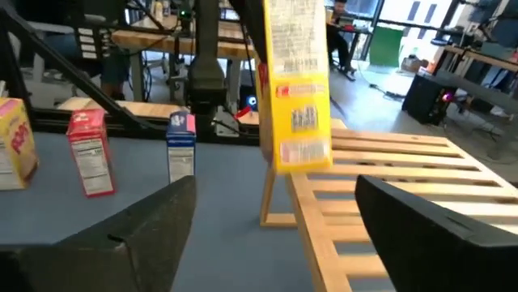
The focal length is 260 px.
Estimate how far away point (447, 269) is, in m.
0.07
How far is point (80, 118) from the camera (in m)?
0.38
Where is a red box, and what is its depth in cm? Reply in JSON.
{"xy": [87, 126], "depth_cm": 36.3}
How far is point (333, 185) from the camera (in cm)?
24.6
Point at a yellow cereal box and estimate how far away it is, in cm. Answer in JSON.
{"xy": [294, 73], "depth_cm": 17.0}
